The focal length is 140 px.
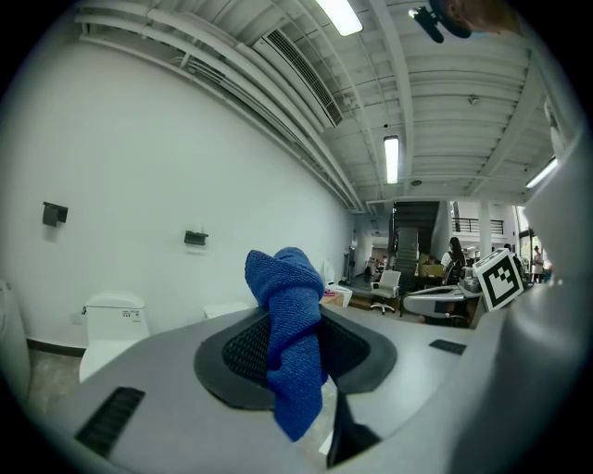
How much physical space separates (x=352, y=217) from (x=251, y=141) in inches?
152.41

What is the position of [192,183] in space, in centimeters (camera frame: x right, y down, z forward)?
(-81.7, -45.1, 94.8)

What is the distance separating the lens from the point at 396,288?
7.521 ft

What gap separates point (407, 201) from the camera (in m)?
2.895

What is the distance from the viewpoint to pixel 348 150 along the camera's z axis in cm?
206.7

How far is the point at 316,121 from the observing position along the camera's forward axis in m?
1.358

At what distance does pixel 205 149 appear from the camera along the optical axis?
991mm

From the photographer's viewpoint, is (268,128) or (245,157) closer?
(245,157)

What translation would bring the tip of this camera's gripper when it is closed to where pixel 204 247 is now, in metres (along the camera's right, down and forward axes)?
(-0.751, 0.017, 0.948)

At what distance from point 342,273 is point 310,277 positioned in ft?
13.001

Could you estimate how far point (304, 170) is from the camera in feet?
7.114

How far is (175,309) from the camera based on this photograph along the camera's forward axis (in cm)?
84.3

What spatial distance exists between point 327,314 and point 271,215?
5.343ft

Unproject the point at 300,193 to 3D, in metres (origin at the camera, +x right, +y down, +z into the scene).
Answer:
(0.114, -0.715, 2.096)

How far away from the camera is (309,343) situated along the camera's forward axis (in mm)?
75

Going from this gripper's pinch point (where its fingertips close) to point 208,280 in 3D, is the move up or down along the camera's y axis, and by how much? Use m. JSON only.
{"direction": "down", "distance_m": 0.300}

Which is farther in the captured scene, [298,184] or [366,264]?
[366,264]

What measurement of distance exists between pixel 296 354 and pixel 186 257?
1.214 metres

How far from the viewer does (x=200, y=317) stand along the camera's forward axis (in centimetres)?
99.9

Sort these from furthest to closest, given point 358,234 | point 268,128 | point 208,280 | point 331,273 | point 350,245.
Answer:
1. point 358,234
2. point 350,245
3. point 331,273
4. point 268,128
5. point 208,280

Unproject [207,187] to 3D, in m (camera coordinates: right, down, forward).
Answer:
(-0.737, -0.444, 1.050)

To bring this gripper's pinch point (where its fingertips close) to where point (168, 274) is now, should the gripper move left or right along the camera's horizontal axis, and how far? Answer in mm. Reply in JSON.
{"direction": "left", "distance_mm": 944}

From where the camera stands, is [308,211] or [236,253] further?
[308,211]

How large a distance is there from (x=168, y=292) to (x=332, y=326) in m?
1.272

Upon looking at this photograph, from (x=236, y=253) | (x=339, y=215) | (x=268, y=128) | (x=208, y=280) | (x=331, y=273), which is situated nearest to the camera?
(x=208, y=280)

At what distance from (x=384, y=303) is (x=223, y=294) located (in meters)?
3.045

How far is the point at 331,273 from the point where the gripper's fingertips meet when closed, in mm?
2882
